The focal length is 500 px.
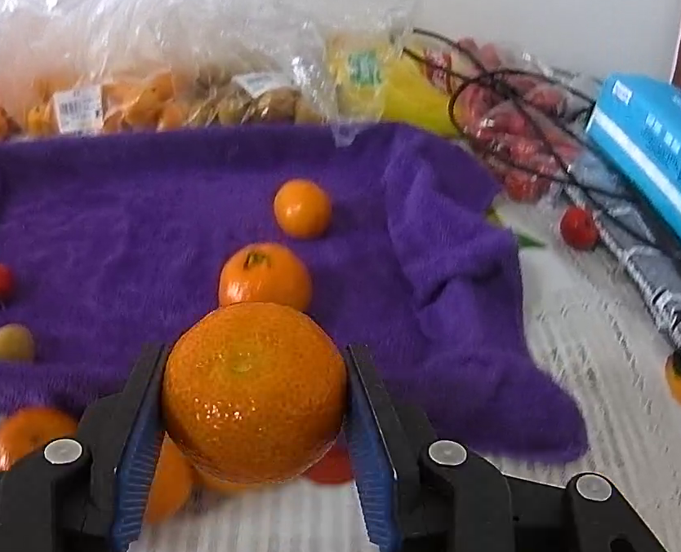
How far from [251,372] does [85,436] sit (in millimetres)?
35

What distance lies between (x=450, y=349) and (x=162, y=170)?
23.6 cm

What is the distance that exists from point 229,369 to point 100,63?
1.097 feet

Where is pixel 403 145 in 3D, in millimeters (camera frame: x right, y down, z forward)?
(42, -82, 314)

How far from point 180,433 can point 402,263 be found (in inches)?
7.33

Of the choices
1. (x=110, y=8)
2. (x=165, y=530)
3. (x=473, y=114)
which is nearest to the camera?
(x=165, y=530)

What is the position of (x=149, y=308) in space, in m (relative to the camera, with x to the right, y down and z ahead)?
(-0.099, 0.018, 0.251)

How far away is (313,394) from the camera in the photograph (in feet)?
0.329

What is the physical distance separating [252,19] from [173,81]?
10.9 centimetres

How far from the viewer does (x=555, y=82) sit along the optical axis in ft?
1.260

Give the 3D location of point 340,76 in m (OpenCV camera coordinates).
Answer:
(0.003, -0.152, 0.365)

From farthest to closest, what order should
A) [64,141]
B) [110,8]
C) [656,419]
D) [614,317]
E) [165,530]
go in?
[64,141]
[110,8]
[614,317]
[656,419]
[165,530]

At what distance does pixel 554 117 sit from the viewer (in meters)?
0.362

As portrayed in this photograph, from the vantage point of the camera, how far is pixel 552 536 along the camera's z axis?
0.072 meters

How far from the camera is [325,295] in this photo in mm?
264

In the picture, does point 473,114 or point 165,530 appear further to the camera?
point 473,114

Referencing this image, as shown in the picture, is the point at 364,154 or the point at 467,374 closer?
the point at 467,374

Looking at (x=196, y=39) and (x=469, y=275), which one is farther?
(x=196, y=39)

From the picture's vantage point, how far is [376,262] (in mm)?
281

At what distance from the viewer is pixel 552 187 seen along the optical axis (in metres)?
0.326

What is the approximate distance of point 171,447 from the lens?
0.559 ft

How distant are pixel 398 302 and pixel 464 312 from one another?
0.049 metres

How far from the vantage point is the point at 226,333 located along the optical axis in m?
0.104
